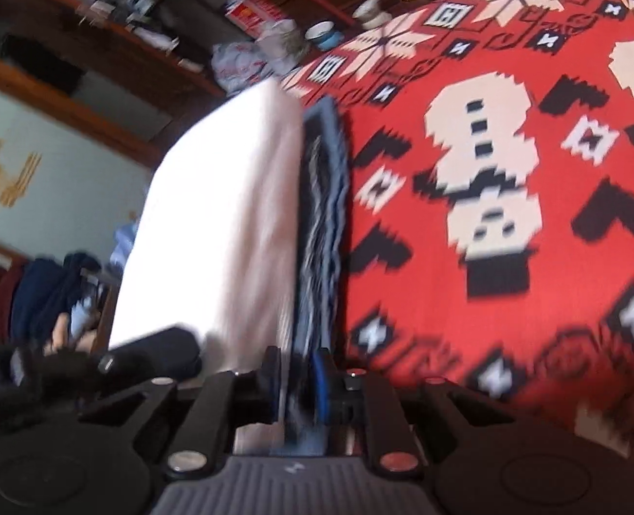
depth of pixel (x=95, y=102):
2.281 metres
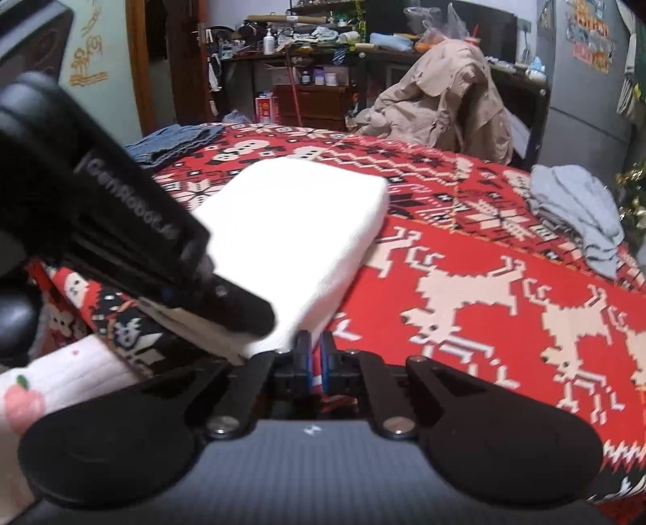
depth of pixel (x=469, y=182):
0.399 metres
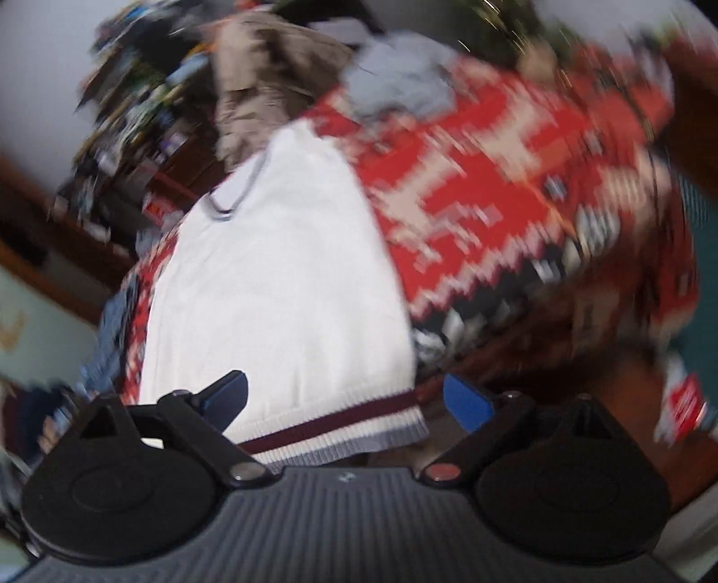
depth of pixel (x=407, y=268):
0.267 metres
